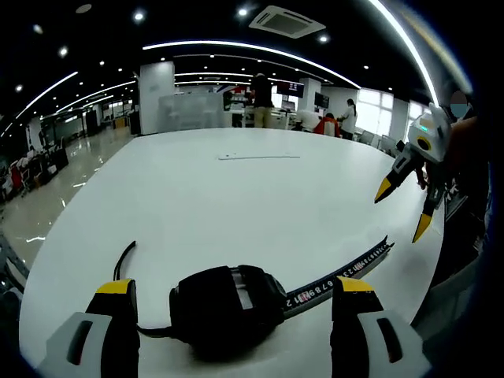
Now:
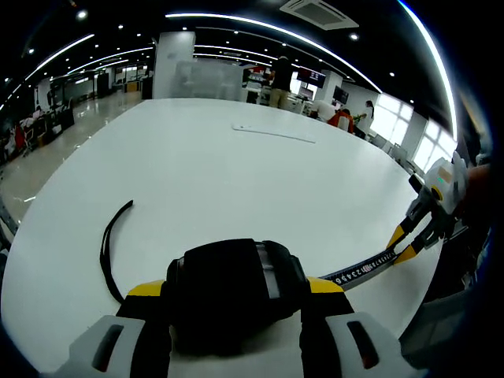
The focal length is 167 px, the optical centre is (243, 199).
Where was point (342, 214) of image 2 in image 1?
[333, 222]
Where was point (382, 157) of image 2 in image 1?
[371, 152]
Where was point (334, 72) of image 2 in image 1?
[311, 79]
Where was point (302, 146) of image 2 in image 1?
[288, 163]
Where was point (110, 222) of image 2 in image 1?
[118, 262]
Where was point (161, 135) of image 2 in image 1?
[153, 173]
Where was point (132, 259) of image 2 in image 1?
[142, 293]
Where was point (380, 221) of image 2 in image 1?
[375, 220]
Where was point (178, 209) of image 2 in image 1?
[177, 244]
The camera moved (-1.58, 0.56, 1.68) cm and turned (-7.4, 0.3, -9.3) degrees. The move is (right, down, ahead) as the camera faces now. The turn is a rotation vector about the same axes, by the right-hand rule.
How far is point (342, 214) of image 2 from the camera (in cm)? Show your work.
In image 1: (333, 222)
Lens distortion: too large to triangulate
Estimated depth ≈ 23.2 cm
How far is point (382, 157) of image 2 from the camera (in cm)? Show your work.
In image 1: (371, 152)
Lens distortion: too large to triangulate
Estimated depth ≈ 62.5 cm
